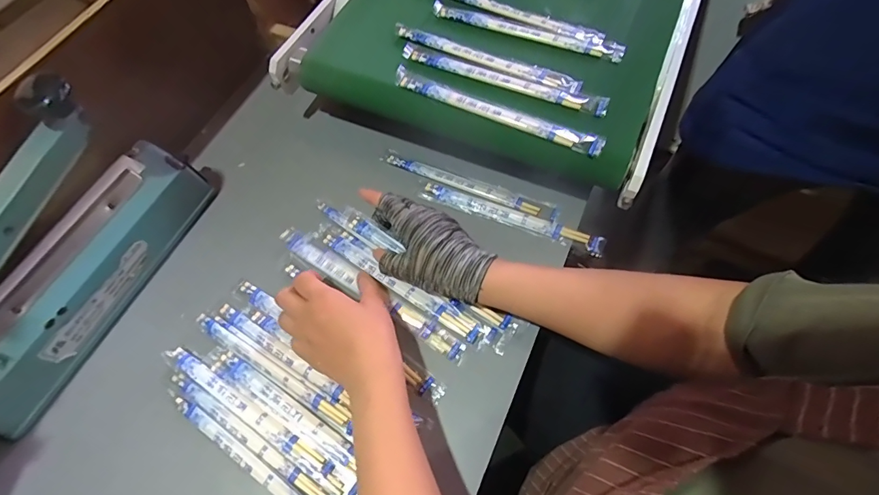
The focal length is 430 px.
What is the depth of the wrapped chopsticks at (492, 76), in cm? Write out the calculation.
Opposite edges: (402, 51), (606, 109)
Real size ≈ 22.1 cm
Size in the image = √((606 − 402)² + (109 − 51)²) = 212 px
Distance from the camera = focal length × real size / size in the image = 430 × 22.1 / 212 = 44.8 cm
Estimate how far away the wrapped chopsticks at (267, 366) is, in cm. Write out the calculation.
Opposite edges: (201, 314), (351, 424)
Real size ≈ 18.1 cm
Size in the image = √((351 − 201)² + (424 − 314)²) = 186 px
Distance from the camera = focal length × real size / size in the image = 430 × 18.1 / 186 = 41.8 cm
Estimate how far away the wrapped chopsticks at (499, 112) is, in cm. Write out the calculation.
Opposite edges: (395, 74), (602, 148)
Real size ≈ 22.2 cm
Size in the image = √((602 − 395)² + (148 − 74)²) = 220 px
Distance from the camera = focal length × real size / size in the image = 430 × 22.2 / 220 = 43.4 cm
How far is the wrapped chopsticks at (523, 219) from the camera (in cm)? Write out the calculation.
Opposite edges: (424, 189), (603, 249)
Real size ≈ 21.0 cm
Size in the image = √((603 − 424)² + (249 − 189)²) = 189 px
Distance from the camera = focal length × real size / size in the image = 430 × 21.0 / 189 = 47.8 cm
